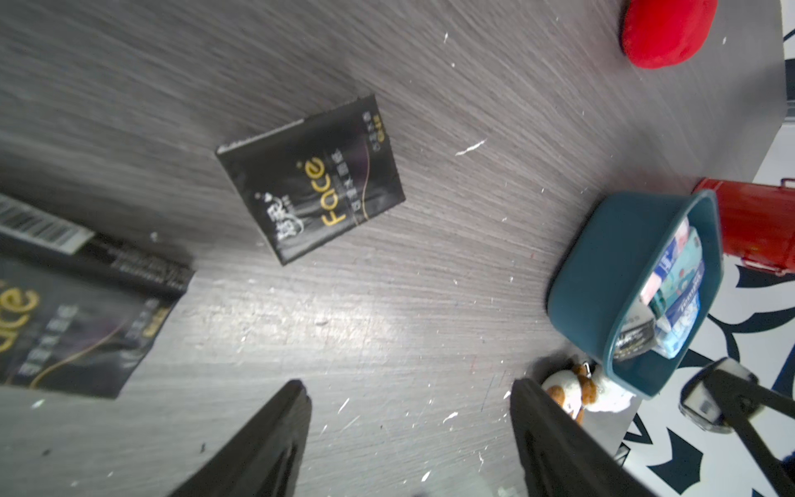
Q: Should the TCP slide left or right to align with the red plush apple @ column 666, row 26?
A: right
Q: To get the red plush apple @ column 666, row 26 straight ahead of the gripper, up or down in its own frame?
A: up
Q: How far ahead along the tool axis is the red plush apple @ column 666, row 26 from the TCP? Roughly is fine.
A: about 17 cm
